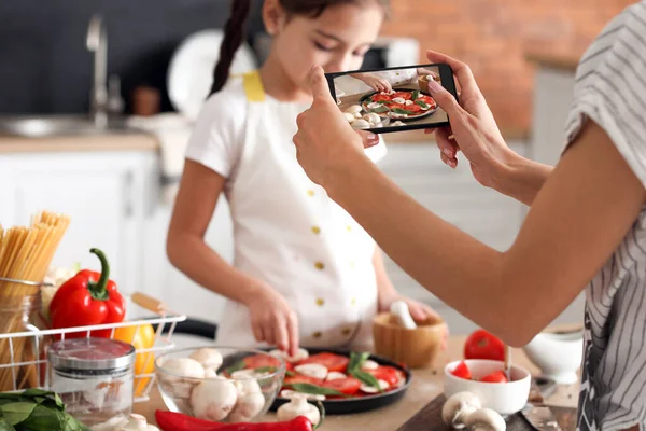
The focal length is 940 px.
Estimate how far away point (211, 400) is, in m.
1.204
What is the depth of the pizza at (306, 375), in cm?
141.7
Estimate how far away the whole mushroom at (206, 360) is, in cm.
134.1
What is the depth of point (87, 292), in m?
1.322
